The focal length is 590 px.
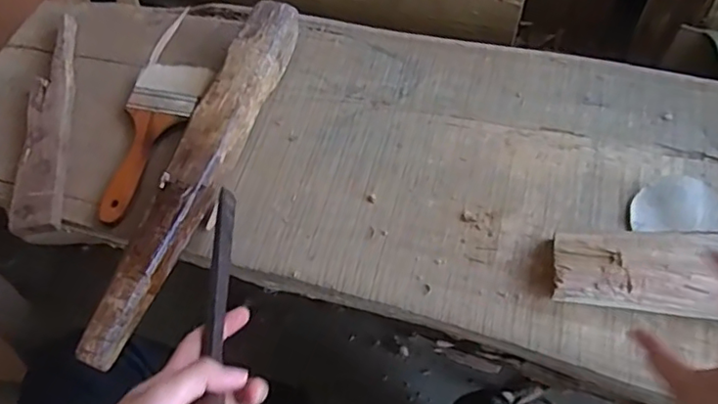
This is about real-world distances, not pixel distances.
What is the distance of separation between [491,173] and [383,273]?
0.137m

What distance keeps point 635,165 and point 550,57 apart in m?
0.143

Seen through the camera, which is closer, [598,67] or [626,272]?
[626,272]

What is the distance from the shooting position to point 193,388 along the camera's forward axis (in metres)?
0.359

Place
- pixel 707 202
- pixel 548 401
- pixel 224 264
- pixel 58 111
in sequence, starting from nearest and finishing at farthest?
pixel 224 264, pixel 707 202, pixel 58 111, pixel 548 401

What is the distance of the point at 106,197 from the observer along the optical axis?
53.4cm

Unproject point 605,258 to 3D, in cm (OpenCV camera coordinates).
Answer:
(19.3, 4.4, 48.1)

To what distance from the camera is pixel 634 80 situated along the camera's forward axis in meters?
0.590

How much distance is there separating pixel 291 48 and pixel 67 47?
24.1 cm

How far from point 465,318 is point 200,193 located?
9.71 inches

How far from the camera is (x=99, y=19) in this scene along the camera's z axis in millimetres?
642

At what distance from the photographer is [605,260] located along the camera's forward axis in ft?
1.579

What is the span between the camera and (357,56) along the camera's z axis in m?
0.616

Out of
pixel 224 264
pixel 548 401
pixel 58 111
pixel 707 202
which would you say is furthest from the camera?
pixel 548 401

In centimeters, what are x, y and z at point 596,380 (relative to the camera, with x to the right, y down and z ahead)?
(18.2, 13.7, 47.4)

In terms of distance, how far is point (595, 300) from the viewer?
0.472 meters

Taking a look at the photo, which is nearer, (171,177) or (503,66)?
(171,177)

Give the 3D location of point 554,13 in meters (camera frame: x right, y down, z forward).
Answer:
(0.267, -0.260, 0.826)

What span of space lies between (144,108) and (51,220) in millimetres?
140

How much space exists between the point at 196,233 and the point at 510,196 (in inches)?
11.11

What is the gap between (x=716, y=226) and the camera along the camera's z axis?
1.674 ft

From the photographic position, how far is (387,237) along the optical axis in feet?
1.722
